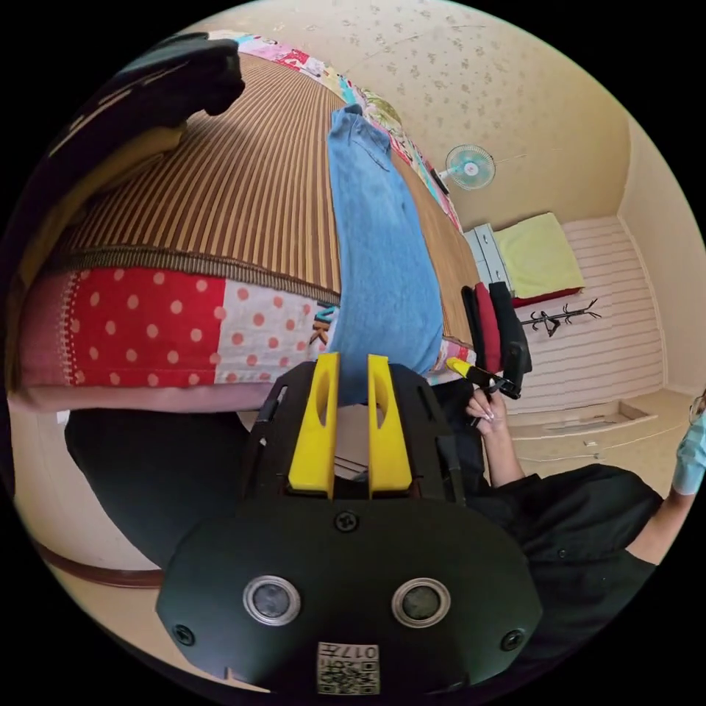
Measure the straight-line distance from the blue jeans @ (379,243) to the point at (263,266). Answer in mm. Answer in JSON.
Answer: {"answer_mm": 249}
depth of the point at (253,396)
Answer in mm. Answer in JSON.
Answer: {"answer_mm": 218}
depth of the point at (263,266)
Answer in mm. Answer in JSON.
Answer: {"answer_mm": 182}
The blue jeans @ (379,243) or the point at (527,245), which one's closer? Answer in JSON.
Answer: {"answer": "blue jeans @ (379,243)"}
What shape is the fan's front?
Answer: round, like a circle
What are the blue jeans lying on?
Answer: the striped bed cover
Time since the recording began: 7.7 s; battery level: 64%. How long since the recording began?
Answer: The recording began 7.7 s ago.
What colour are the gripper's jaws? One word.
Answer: Yellow
